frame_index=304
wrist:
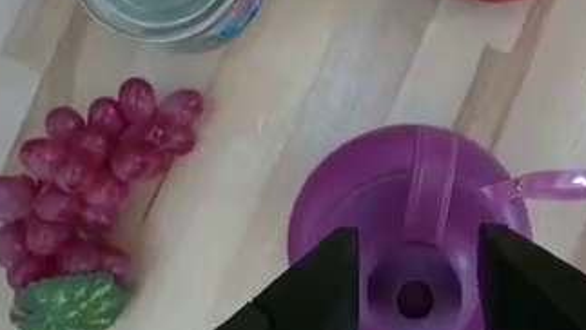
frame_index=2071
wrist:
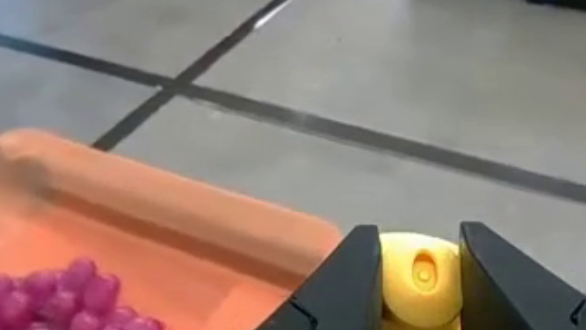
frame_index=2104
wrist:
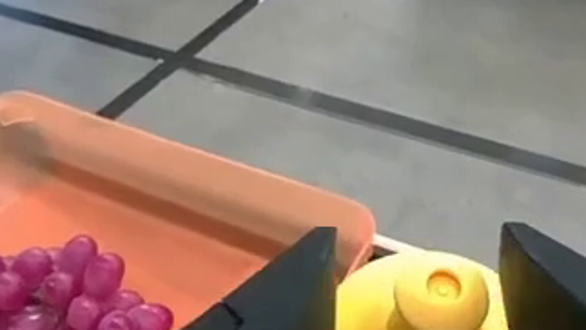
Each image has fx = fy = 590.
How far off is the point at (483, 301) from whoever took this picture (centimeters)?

9.7

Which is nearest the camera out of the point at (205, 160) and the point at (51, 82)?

point at (205, 160)

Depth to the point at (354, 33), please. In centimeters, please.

215.1

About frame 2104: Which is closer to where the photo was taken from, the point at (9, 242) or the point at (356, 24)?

point at (9, 242)

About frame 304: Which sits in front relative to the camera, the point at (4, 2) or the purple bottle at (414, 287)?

purple bottle at (414, 287)

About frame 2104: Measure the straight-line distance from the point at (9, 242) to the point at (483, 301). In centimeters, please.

34.7

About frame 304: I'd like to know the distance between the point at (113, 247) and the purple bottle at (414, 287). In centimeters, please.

22.9

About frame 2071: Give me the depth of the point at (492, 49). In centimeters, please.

217.7

